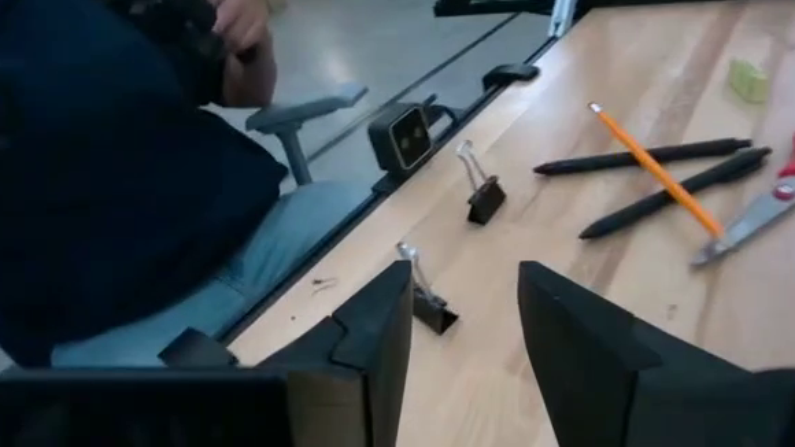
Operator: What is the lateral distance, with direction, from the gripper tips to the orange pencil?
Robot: Estimate: 0.143 m right.
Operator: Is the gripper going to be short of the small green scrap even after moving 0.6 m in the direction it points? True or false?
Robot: False.
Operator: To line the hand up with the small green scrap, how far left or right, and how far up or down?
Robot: Move 0.249 m right and 0.025 m up.
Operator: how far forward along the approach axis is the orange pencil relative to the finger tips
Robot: Looks like 0.153 m.
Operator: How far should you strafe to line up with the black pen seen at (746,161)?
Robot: Close to 0.198 m right.
